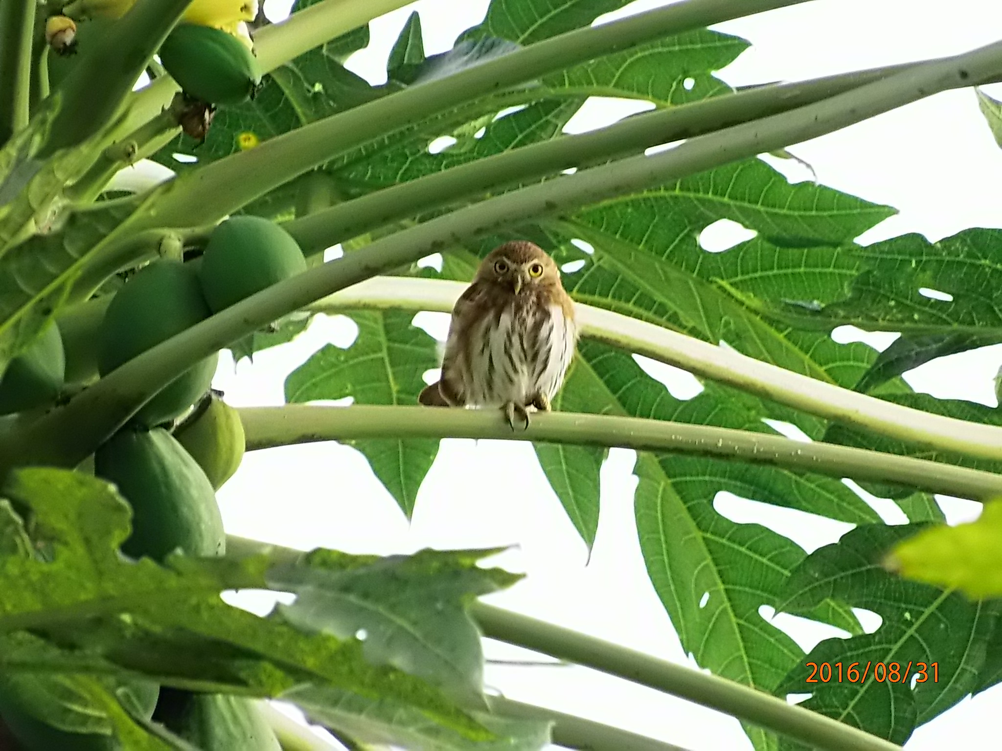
I'd like to know the width of the green papaya fruit located at 153,324. In feet, please.
Somewhere near 0.3ft.
Planning a pinch grasp: is the curved stem located at 568,153 narrower than the 0.11ft finger gap? Yes or no?
Yes.
Judging from the image, how far is the green papaya fruit located at 153,324 from the papaya leaf located at 400,610 in feet?
Around 1.4ft.
Next: the green papaya fruit located at 153,324 or the papaya leaf located at 400,610, which is closer to the camera?
Closer: the papaya leaf
